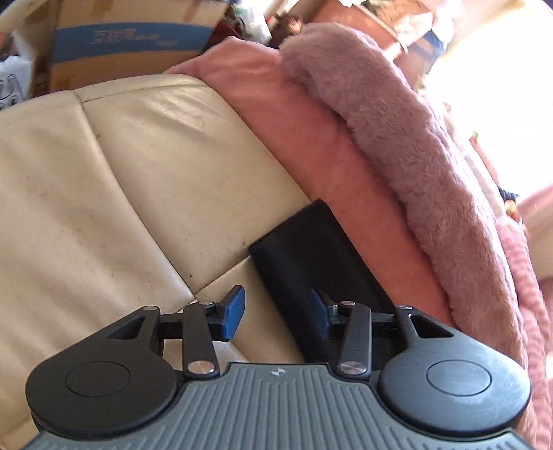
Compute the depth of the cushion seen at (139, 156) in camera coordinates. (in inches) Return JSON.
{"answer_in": 8.7}
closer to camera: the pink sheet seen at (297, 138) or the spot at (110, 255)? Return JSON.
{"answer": "spot at (110, 255)"}
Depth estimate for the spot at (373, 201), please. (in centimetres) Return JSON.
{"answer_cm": 32.0}
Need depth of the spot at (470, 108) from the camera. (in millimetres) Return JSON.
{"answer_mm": 1584}
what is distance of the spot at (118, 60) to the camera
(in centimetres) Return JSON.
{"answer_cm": 75.6}
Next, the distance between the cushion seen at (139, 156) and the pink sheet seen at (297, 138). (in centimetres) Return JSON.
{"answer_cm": 21.4}
